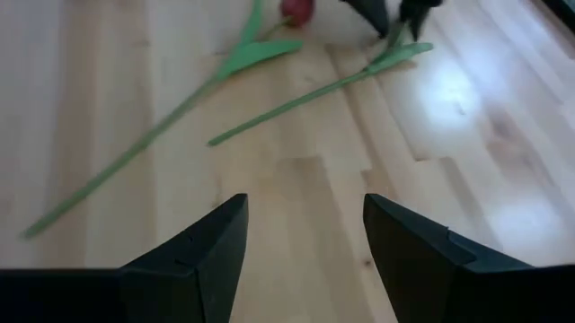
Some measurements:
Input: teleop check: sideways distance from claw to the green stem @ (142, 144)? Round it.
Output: 13 centimetres to the left.
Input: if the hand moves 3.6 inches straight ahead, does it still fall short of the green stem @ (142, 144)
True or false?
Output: True.
